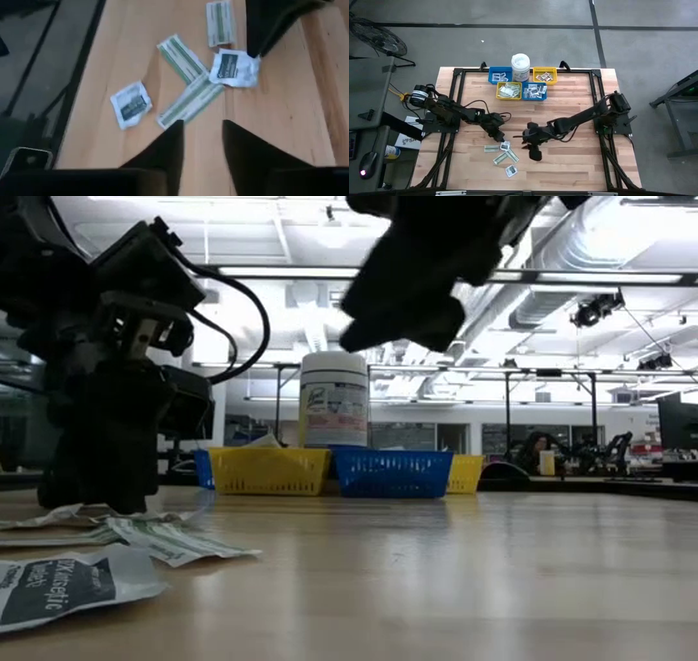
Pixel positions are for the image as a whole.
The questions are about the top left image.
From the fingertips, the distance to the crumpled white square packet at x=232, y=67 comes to 5.6 in.
